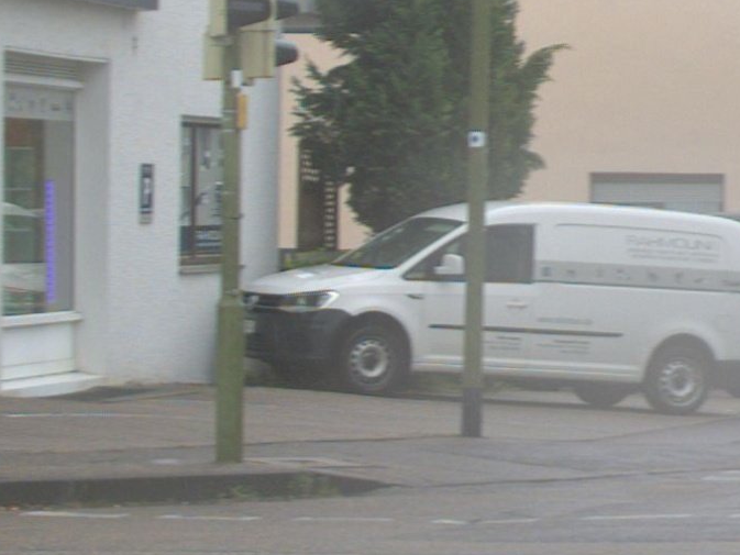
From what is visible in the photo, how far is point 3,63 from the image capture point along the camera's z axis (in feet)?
89.8

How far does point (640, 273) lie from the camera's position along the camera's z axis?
33382mm

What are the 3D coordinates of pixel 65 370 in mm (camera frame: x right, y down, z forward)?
(-2361, 716, 29438)

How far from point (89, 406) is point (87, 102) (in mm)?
4447

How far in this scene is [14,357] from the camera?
90.7 feet

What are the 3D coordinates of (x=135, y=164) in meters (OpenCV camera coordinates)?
(-1.88, -0.91, 30.51)

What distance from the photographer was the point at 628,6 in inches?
2062

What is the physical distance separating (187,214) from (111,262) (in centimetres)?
130

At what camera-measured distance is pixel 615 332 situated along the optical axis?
3330cm

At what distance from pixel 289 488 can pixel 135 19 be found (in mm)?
10171

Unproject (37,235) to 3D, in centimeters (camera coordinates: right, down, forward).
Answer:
(-245, -31, 2800)

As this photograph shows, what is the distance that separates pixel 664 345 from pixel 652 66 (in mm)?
19197

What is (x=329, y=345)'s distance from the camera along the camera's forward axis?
32.5 meters

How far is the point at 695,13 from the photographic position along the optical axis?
5208 centimetres

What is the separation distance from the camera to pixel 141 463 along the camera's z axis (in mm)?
21127

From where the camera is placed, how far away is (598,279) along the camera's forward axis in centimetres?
3320
